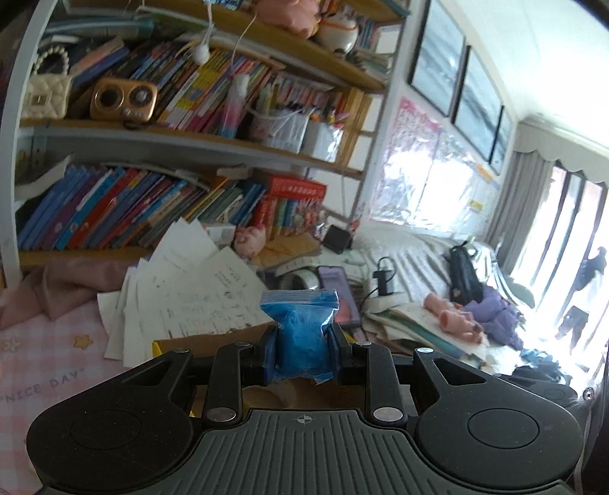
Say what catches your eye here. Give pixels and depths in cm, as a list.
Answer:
- open cardboard box (179, 341): 27.7 cm
- small blue plastic bag (301, 335): 13.1 cm

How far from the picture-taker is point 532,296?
2.438 meters

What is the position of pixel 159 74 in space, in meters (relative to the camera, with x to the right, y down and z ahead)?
(-0.319, -0.412, 0.458)

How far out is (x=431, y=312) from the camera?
0.683 metres

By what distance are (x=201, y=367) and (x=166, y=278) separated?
0.501 meters

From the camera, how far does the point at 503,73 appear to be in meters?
1.650

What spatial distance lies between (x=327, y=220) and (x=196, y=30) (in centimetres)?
69.9

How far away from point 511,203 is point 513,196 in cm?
9.8

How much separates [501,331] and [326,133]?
1542mm

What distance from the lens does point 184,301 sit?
1.677 ft

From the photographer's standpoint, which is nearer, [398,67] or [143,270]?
[143,270]

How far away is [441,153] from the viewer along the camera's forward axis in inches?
64.07

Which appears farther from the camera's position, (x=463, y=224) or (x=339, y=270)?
(x=463, y=224)

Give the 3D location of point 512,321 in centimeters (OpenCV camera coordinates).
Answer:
(130.8, 36.8, 142.0)

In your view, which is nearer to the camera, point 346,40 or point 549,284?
point 346,40

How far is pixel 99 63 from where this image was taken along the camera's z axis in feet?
1.151

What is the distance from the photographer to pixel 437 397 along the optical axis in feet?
0.214

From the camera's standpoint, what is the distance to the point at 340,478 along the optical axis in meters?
0.041
